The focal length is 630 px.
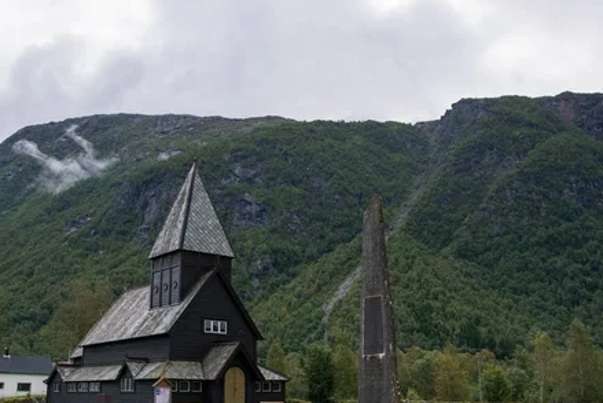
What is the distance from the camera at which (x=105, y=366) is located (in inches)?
1769

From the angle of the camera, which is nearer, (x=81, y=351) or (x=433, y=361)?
(x=81, y=351)

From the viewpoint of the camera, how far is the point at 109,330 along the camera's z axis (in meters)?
47.3

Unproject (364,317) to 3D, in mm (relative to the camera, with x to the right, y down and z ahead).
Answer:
(1250, 2289, 12312)

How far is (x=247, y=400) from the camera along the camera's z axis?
39.1 m

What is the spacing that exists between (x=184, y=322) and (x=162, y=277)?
591 centimetres

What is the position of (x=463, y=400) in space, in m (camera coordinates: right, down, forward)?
(16.81, 20.68, 64.20)

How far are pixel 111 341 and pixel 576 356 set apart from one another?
45.8 meters

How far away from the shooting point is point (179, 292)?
139 feet

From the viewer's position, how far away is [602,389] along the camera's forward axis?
204 feet

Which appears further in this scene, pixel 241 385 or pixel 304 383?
pixel 304 383

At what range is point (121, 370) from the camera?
131 feet

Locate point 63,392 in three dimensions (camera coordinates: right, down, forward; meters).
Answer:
(-18.22, 14.66, 47.44)

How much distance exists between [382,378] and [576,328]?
6104 cm

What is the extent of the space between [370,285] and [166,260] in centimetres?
3427

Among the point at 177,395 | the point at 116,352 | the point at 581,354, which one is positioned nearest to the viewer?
the point at 177,395

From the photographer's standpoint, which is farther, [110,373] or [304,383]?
[304,383]

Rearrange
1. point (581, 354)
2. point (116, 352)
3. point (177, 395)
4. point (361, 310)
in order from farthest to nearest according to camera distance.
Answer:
point (581, 354) → point (116, 352) → point (177, 395) → point (361, 310)

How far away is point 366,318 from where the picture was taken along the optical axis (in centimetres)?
1227

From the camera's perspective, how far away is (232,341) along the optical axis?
1633 inches

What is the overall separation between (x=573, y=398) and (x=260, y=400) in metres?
36.8

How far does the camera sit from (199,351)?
40300mm

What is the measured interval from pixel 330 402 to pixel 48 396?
2463 cm
